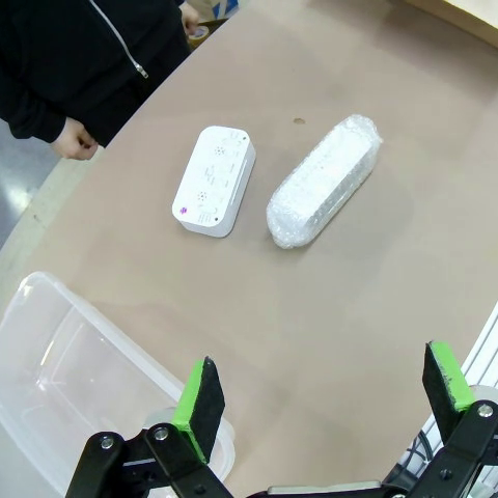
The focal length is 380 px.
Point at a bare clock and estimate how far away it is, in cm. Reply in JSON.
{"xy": [214, 181], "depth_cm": 44.5}
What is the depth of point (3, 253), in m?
1.478
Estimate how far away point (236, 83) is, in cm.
53.5
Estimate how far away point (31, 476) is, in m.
0.440
